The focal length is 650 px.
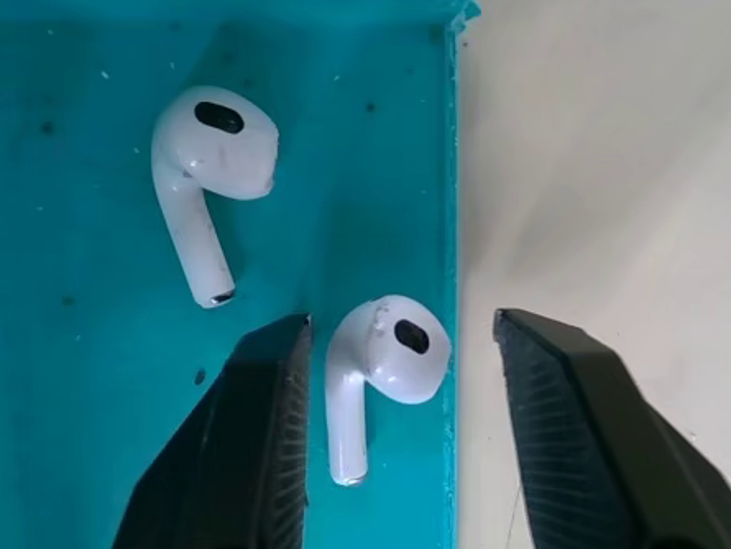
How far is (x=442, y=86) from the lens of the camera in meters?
0.12

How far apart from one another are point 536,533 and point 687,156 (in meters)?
0.08

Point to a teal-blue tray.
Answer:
[13, 429]

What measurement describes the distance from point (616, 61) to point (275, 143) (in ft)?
0.22

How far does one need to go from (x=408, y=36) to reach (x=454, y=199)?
30 millimetres

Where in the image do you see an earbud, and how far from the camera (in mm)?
[380, 380], 100 mm

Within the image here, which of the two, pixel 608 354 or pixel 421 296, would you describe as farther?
pixel 421 296

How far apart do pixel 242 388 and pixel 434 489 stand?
0.07m

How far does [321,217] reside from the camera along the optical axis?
116mm

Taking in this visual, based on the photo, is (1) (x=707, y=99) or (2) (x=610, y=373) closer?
(2) (x=610, y=373)

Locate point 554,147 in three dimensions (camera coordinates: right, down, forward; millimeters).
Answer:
(35, -24, 121)

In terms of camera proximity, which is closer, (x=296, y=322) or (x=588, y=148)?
(x=296, y=322)

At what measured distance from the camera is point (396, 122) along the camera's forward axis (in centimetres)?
11.5

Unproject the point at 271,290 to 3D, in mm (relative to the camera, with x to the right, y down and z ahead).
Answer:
(-17, 3, 117)

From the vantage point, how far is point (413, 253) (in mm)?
120

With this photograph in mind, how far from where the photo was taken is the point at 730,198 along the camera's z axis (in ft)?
0.42

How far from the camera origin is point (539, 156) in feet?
0.40

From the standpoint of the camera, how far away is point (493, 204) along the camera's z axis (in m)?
0.12

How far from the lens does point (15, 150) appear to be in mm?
110
